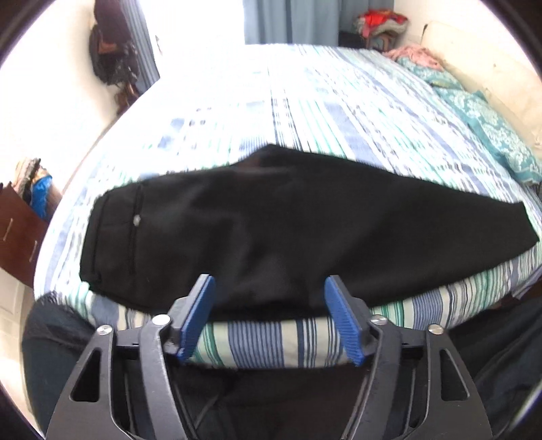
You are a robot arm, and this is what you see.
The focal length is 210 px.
distance camera to the spot at <243, 179>	11 inches
the spot at <378, 144> depth estimate	14 inches
depth of the spot at <383, 292>	7 inches
camera-to-spot at <120, 83> distance	56 inches
the spot at <102, 315> camera range	7 inches
